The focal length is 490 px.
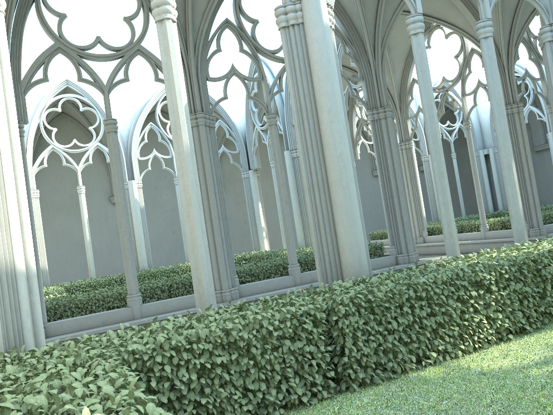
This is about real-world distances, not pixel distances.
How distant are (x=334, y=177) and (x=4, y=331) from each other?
340 centimetres

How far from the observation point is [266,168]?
80.4 ft

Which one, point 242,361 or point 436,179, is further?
point 436,179

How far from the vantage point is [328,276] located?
5.45 metres

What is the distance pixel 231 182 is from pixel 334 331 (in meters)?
19.6

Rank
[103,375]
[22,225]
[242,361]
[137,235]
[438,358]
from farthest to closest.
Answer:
1. [137,235]
2. [438,358]
3. [22,225]
4. [242,361]
5. [103,375]

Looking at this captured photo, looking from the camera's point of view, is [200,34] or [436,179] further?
[200,34]

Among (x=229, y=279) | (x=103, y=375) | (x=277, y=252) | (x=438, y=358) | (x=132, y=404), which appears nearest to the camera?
(x=132, y=404)

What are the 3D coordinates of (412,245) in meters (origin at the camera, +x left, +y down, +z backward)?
(-3.17, 0.88, -11.52)

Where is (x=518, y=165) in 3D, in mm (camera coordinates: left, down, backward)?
(-6693, -1150, -13645)

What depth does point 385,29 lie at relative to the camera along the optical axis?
1180cm

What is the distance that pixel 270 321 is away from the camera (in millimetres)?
4011

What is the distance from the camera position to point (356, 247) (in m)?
5.33

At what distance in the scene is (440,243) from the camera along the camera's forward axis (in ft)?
53.9

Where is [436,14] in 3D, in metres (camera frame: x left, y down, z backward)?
(-4.68, -5.65, -14.45)

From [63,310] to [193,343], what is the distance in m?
6.11

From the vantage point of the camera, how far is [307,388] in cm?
409

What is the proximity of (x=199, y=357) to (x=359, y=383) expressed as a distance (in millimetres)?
1457

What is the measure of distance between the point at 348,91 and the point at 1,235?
10.3 meters

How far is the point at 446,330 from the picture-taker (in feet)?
15.5

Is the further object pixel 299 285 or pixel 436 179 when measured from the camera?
pixel 299 285

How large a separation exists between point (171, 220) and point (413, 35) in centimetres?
1729

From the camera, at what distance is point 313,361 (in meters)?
4.08
